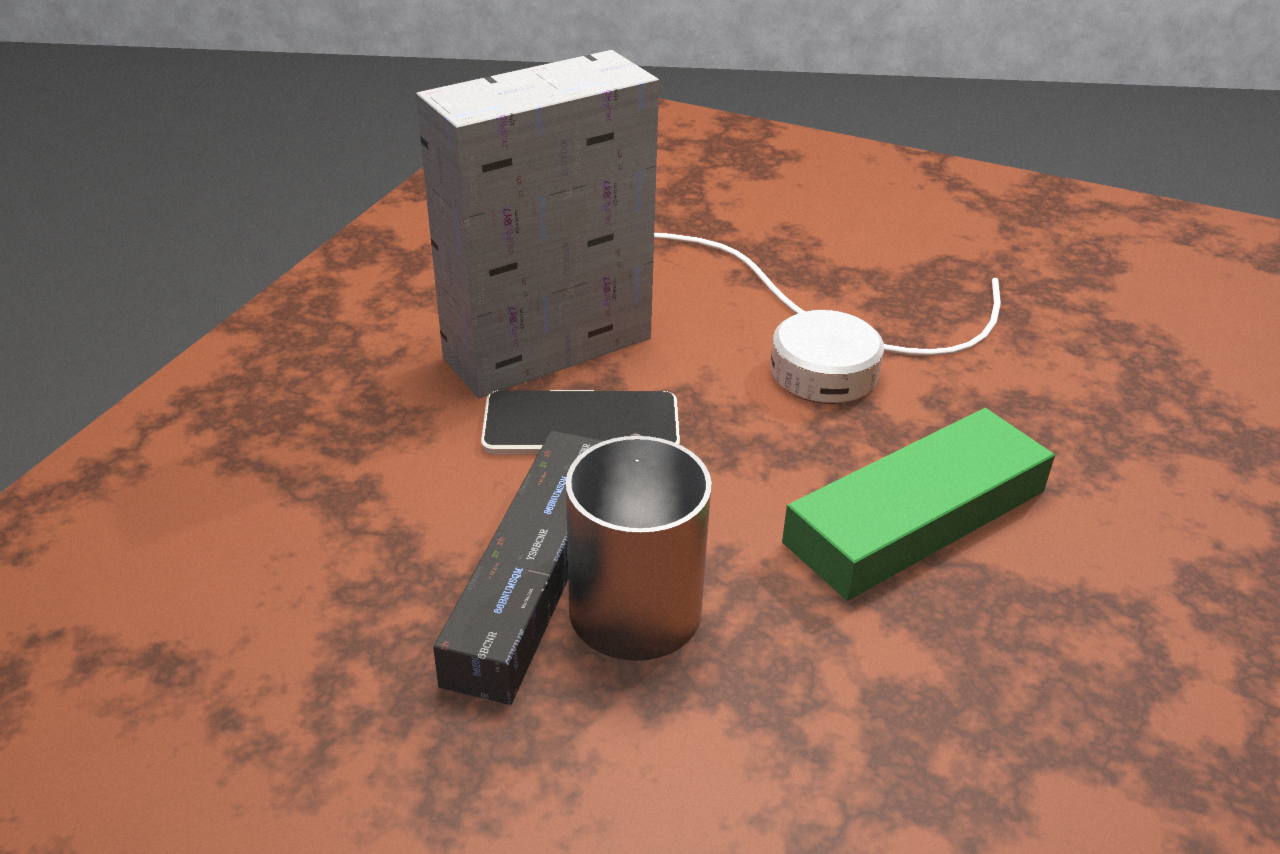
Query: The box located at (541, 215) is it farther from camera than the mug located at (637, 568)? True or false?
Result: True.
Query: How far into the scene is the can located at (826, 356), counting from the camera? Use a full sentence.
Result: Along the camera's viewing axis, the can located at (826, 356) is 89.4 cm out.
Query: Need depth of the surface at (427, 284) from the camera. Use a full sentence.
Result: From the viewpoint of this photo, the surface at (427, 284) is 102.7 cm away.
Query: Looking at this photo, what's the depth of the surface at (1258, 719)? Answer in a sentence.
Result: The distance from the camera to the surface at (1258, 719) comes out to 68.1 cm.
Query: Of the surface at (432, 209) and the surface at (364, 603), which lies nearer to the camera? Use a full sentence.
Result: Looking at the surface at (432, 209) and the surface at (364, 603), the camera sits closer to the surface at (364, 603).
Query: Report the depth value at the surface at (870, 50). Use a full sentence.
Result: Looking through the camera, the surface at (870, 50) is about 315.2 cm away.
